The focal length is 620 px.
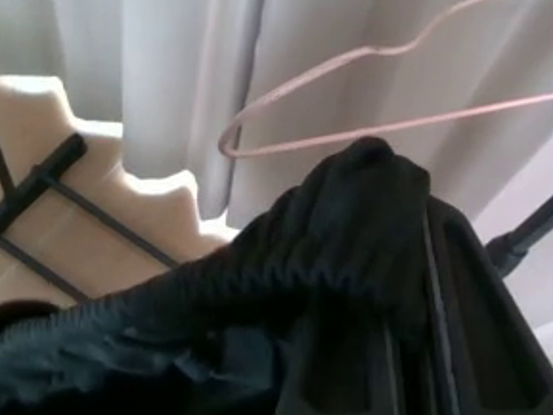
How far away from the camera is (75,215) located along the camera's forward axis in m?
1.341

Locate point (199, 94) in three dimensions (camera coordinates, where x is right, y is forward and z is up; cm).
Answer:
(-13.1, 114.5, 20.1)

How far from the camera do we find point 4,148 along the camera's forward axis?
1.381 metres

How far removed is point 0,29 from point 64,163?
29.2cm

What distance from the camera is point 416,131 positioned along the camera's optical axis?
0.894m

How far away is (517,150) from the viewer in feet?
2.495

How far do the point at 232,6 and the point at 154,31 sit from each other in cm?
22.3

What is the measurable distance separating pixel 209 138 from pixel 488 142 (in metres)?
0.545

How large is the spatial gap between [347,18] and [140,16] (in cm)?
36.6

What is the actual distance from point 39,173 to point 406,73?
854mm

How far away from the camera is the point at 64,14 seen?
3.793 feet

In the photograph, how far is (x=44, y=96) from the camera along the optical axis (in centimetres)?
146.0

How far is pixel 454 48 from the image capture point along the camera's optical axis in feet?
2.426

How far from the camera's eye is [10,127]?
4.619 ft

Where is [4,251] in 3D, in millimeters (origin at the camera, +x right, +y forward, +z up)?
(-522, 1267, -88)

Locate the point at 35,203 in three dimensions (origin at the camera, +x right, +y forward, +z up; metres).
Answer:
(-0.488, 1.340, 0.005)

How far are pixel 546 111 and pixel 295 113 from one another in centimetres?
42.0

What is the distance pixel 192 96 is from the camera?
1.173m
